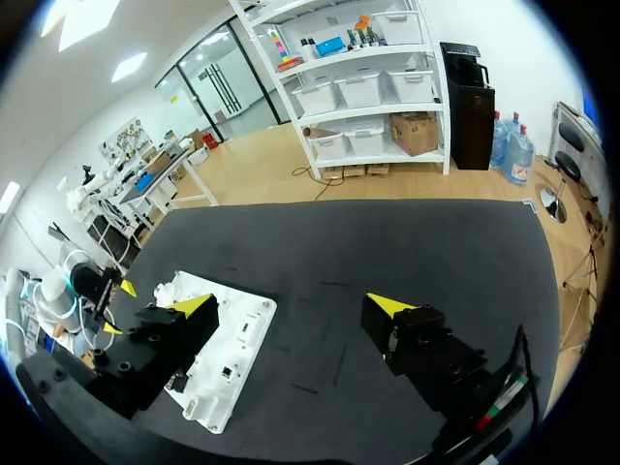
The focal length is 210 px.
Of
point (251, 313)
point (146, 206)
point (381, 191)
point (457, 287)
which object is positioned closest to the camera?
point (457, 287)

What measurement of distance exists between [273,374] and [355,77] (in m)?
1.397

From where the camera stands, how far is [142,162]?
2.693m

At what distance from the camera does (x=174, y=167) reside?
150.3 centimetres

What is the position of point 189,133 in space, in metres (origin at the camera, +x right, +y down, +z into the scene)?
(-2.243, -1.924, 3.447)

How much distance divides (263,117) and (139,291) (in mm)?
3319

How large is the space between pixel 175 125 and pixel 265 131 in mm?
2042

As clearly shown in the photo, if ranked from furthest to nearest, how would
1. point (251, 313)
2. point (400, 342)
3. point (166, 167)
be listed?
point (166, 167)
point (251, 313)
point (400, 342)

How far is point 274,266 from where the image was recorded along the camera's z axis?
1.171 ft

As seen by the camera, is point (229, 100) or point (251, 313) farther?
point (229, 100)

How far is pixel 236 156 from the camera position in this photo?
9.421 ft

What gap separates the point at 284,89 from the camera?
1188 mm

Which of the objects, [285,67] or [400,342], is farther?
[285,67]

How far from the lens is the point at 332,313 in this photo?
262 millimetres

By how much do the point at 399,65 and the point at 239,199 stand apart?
191.2cm

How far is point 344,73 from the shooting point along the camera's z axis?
1200mm

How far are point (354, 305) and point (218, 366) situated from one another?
0.231 m

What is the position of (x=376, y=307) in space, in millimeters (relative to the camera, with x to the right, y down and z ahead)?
(39, 41, 93)

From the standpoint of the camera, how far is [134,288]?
0.493 meters

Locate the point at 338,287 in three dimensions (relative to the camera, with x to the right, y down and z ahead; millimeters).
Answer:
(57, 87, 286)

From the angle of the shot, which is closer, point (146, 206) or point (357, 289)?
point (357, 289)

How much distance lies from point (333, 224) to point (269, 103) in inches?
123.57

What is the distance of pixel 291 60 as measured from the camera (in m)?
1.040
